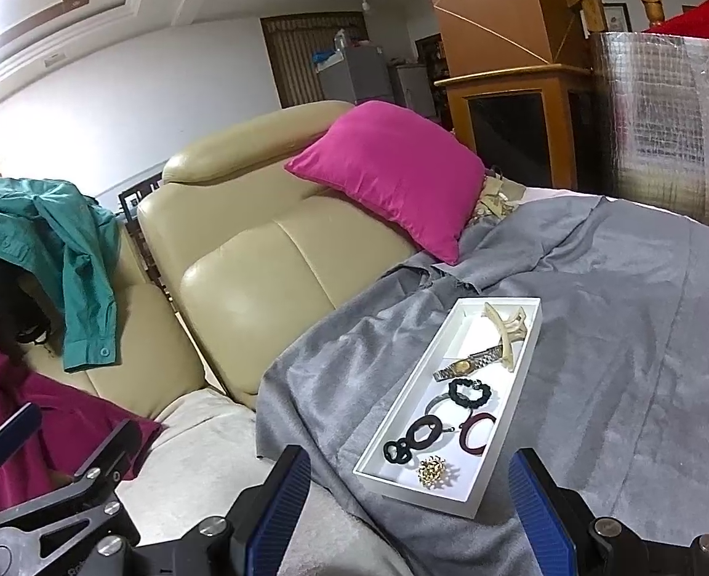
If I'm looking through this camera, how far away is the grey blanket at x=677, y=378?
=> 34.9 centimetres.
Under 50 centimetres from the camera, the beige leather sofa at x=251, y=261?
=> No.
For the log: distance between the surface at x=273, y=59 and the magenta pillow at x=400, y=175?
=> 419.8 centimetres.
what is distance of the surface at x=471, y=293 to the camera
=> 68.9 centimetres.
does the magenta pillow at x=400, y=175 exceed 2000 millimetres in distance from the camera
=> No.
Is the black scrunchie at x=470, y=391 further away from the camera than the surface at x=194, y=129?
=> No.
